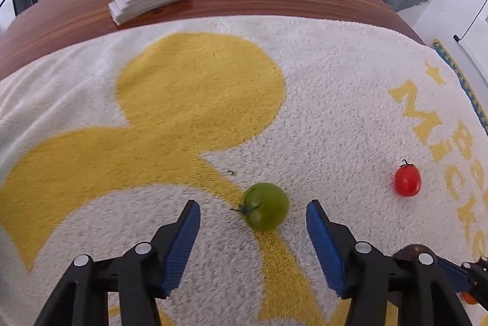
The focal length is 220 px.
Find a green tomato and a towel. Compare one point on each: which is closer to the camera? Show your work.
Green tomato: pixel (265, 206), depth ≈ 12.0 cm
Towel: pixel (326, 99), depth ≈ 19.2 cm
Depths: 12.0 < 19.2
Closer to the camera: green tomato
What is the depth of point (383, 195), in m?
0.16
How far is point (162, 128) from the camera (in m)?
0.16
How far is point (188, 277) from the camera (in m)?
0.12
